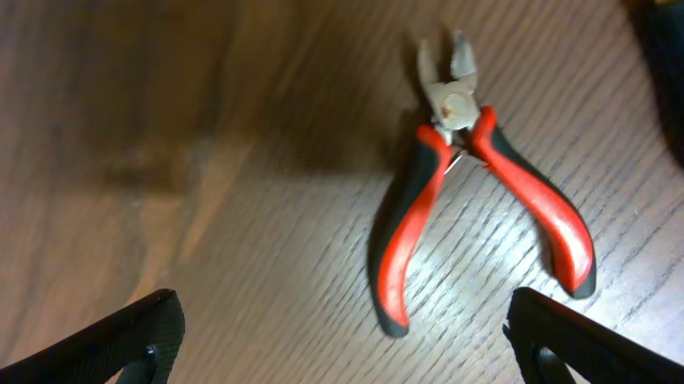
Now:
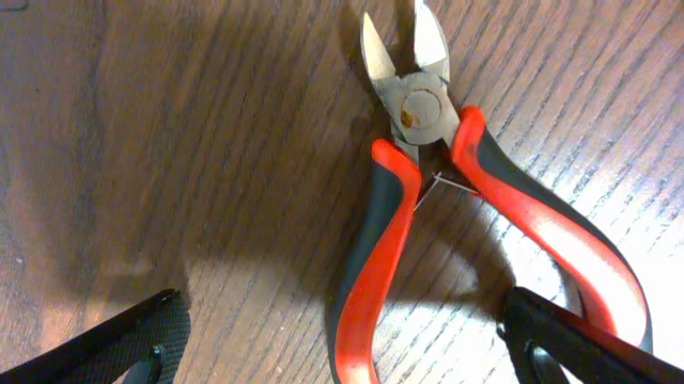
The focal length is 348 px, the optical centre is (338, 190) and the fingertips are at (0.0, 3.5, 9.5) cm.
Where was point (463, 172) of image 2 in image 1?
[479, 148]
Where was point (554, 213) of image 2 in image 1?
[536, 182]
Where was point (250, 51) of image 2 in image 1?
[337, 57]
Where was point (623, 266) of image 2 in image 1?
[582, 225]
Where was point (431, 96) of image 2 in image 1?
[462, 97]
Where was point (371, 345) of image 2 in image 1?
[404, 274]
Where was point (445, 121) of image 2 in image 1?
[470, 114]
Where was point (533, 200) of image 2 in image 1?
[523, 171]
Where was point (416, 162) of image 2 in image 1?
[448, 141]
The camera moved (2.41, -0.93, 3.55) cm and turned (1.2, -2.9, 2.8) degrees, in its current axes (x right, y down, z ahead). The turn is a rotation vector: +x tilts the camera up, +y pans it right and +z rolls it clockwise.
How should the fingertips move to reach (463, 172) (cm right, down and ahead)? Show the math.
In image 1: (479, 148)
Lens distortion: small
Corrected for the turn = (479, 148) rotated by (-1.2, 2.9, -2.8) degrees = (497, 147)
Disparity in x = 497 - 463 = 34 px
Pixels from centre = 497 - 338 = 159 px
Depth = (focal length * move right - pixels from centre * move ahead) / disparity = (348 * 2.41 - 159 * 3.55) / 34 = (838.68 - 564.45) / 34 = 274.23 / 34 = 8.1 cm
Right of the camera = (x - centre x) * depth / focal length = (463 - 338) * 8.1 / 348 = 2.9 cm
Down from the camera = (y - centre y) * depth / focal length = (172 - 190) * 8.1 / 348 = -0.4 cm
Offset = (right, down, depth) - fingertips = (2.9, -0.4, 8.1) - (0.0, 3.5, 9.5) = (2.9, -3.9, -1.4) cm
Would the fingertips close on that exact spot? no
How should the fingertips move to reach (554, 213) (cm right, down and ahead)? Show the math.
In image 1: (536, 182)
Lens distortion: small
Corrected for the turn = (536, 182) rotated by (-1.2, 2.9, -2.8) degrees = (559, 179)
Disparity in y = 179 - 213 = -34 px
Pixels from centre = 179 - 190 = -11 px
Depth = (focal length * move down - pixels from centre * move ahead) / disparity = (348 * (-0.93) - (-11) * 3.55) / (-34) = (-323.64 - (-39.05)) / (-34) = -284.59 / (-34) = 8.4 cm
Right of the camera = (x - centre x) * depth / focal length = (554 - 338) * 8.4 / 348 = 5.2 cm
Down from the camera = (y - centre y) * depth / focal length = (213 - 190) * 8.4 / 348 = 0.6 cm
Offset = (right, down, depth) - fingertips = (5.2, 0.6, 8.4) - (0.0, 3.5, 9.5) = (5.2, -2.9, -1.1) cm
Would the fingertips close on that exact spot? no
